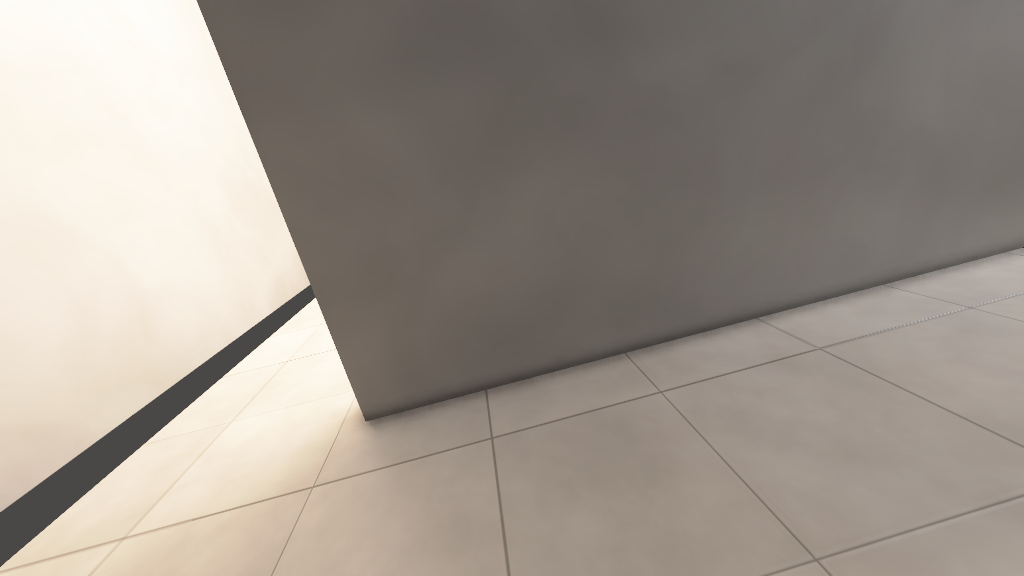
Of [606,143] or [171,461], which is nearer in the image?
[606,143]

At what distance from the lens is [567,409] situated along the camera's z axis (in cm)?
66.5

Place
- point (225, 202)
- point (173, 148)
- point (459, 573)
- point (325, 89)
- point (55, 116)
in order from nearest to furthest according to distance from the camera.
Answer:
point (459, 573) < point (325, 89) < point (55, 116) < point (173, 148) < point (225, 202)

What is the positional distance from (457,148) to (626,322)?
46.9cm

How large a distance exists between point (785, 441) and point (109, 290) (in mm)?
1599

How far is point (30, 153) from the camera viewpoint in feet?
3.100

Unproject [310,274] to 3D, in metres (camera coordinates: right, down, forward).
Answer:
(-0.355, -0.024, 0.667)

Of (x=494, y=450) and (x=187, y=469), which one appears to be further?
(x=187, y=469)

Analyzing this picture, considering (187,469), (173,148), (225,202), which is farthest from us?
(225,202)

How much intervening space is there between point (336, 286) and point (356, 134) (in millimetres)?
262

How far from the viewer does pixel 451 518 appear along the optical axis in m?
0.504

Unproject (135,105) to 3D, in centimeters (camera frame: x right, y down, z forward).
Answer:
(-129.7, -62.9, 130.5)

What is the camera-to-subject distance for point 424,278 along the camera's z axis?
2.282ft

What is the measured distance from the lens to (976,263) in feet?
2.743

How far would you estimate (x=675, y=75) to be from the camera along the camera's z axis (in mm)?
653

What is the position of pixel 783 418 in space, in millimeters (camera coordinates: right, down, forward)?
(389, 187, 543)

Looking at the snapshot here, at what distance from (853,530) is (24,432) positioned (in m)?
1.444

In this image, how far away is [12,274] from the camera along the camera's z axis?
2.784ft

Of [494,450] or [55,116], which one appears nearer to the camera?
[494,450]

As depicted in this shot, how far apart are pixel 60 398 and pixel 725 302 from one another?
1517 millimetres

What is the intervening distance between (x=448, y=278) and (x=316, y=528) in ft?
1.396

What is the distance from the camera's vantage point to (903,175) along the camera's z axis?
0.765 m

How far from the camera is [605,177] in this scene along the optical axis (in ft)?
2.254
